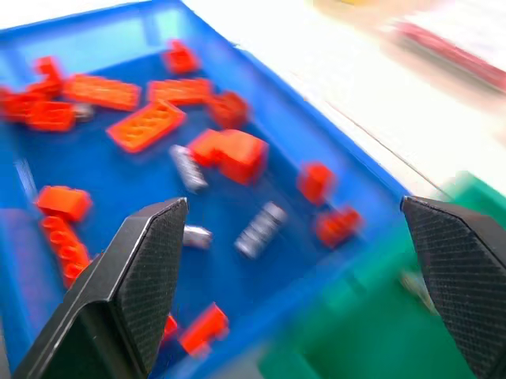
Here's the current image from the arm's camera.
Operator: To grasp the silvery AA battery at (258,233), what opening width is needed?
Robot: 2 centimeters
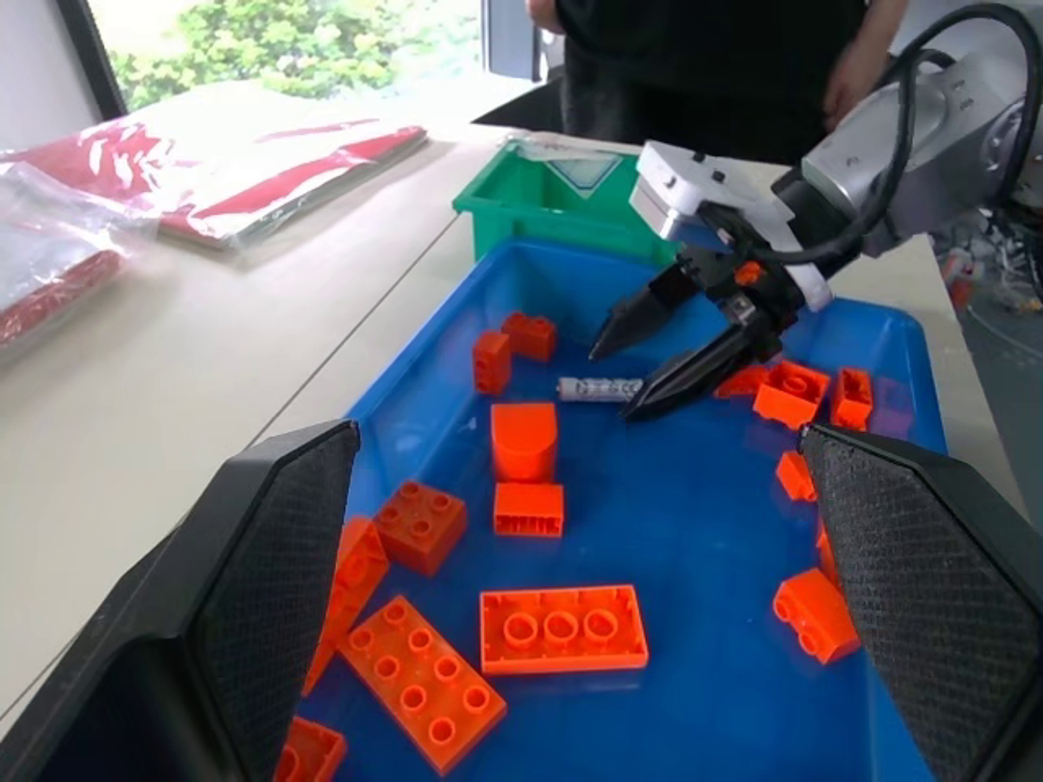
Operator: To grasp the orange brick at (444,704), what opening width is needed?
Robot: 3 centimeters
